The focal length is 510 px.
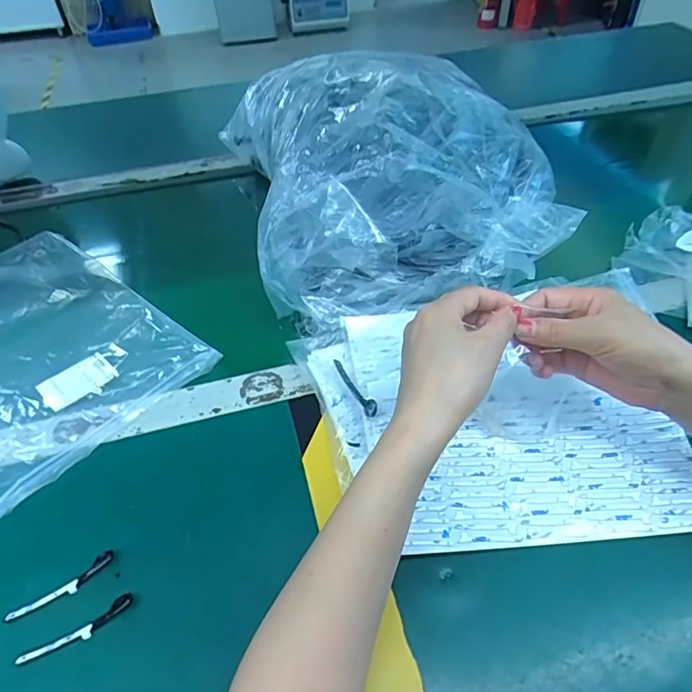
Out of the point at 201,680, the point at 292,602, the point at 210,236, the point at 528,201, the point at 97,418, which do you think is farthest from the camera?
the point at 210,236

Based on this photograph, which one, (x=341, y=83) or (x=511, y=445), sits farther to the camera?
(x=341, y=83)

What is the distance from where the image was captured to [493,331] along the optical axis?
32.2cm

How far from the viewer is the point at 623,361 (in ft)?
1.096

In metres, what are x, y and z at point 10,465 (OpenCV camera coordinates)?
(-0.279, 0.100, 0.428)

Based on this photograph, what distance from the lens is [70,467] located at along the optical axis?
0.425 metres

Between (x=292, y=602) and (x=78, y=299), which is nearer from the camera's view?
(x=292, y=602)

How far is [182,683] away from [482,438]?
10.62 inches

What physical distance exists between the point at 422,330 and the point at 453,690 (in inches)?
8.68

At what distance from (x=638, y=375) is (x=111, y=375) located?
0.451m

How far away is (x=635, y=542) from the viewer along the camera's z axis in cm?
36.7

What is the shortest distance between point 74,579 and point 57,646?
0.043m

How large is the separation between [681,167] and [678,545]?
0.976 m

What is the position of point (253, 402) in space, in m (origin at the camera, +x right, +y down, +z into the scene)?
(-0.085, 0.051, 0.468)

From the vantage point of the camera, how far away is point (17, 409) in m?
0.468

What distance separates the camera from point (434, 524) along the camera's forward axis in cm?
37.3

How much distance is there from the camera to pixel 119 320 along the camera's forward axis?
22.36 inches

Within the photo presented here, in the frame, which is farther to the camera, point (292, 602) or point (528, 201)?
point (528, 201)

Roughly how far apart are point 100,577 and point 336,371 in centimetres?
24.0

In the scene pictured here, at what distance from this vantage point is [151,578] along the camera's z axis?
0.361 metres

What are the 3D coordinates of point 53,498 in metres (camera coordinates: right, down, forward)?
(-0.231, 0.121, 0.407)

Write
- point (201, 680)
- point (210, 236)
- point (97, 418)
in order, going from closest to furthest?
point (201, 680), point (97, 418), point (210, 236)

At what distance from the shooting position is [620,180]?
108.9cm
